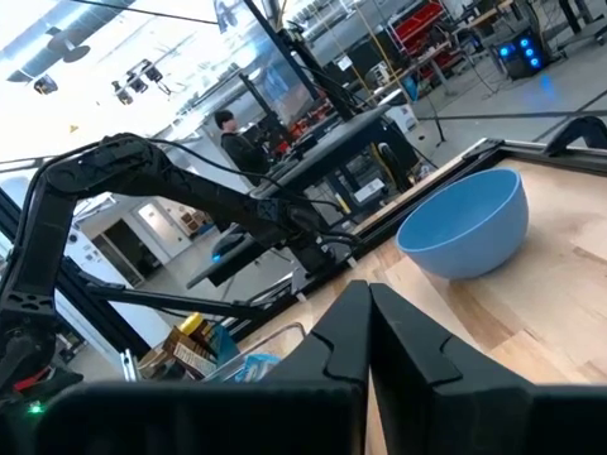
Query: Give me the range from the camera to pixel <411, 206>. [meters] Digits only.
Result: 0.714
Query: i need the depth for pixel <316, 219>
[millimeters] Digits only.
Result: 730
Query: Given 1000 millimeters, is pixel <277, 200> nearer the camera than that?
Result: yep
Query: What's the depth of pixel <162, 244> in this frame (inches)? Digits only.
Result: 177.8
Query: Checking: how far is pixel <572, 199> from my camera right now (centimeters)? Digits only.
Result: 43.8
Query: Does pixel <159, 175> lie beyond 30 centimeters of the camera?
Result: yep
